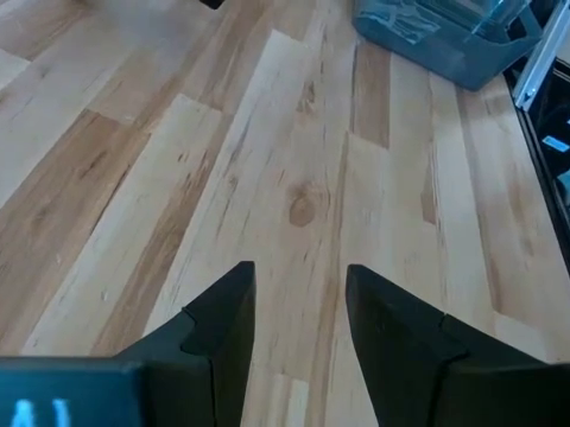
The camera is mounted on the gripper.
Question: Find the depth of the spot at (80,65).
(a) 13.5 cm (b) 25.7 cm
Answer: b

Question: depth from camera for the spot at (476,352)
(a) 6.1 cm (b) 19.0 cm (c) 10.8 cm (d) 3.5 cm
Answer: a

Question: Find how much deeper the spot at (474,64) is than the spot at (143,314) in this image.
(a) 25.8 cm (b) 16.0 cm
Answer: a

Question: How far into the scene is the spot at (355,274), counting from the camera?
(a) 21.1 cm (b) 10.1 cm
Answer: b

